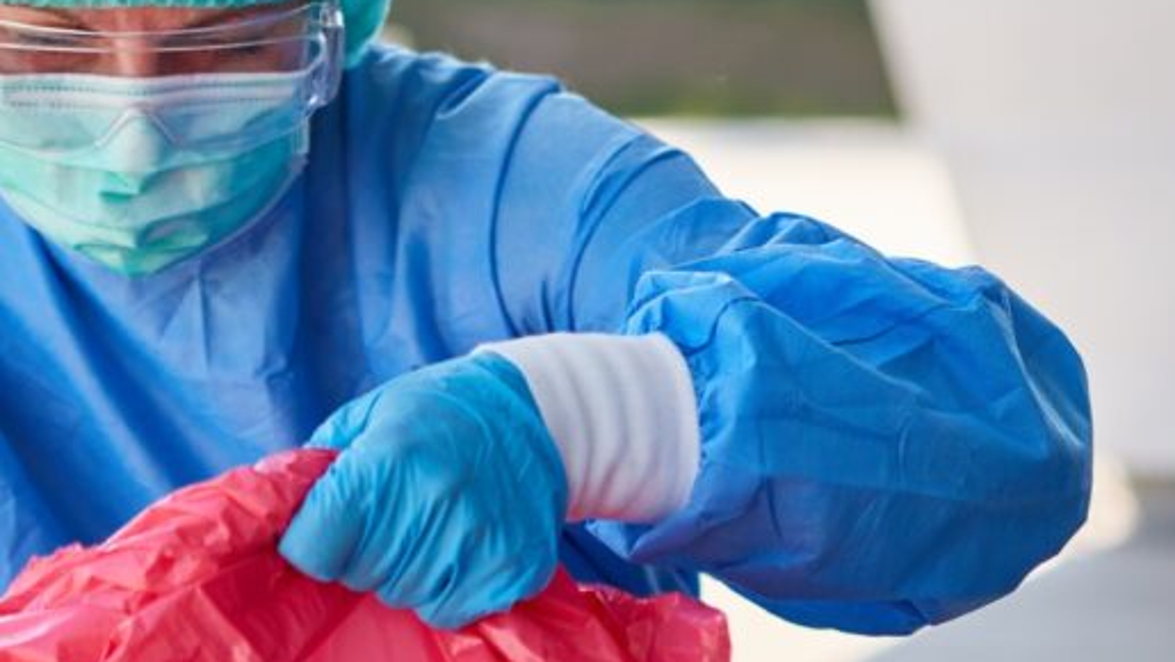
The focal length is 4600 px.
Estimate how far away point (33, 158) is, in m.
2.004
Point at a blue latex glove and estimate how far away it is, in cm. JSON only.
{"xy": [436, 494], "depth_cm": 176.2}
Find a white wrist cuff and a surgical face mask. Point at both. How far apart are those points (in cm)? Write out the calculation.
White wrist cuff: at (614, 421), depth ≈ 182.8 cm
Surgical face mask: at (138, 124), depth ≈ 198.6 cm
Gap across the image ≈ 25.8 cm
Depth gap = 198.6 − 182.8 = 15.8 cm
Straight-line distance = √(gap across the image² + depth gap²) = √(25.8² + 15.8²) = 30.3 cm
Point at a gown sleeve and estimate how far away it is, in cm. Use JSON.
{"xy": [804, 384], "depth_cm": 186.1}
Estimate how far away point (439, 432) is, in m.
1.762
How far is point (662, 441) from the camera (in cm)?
184.4
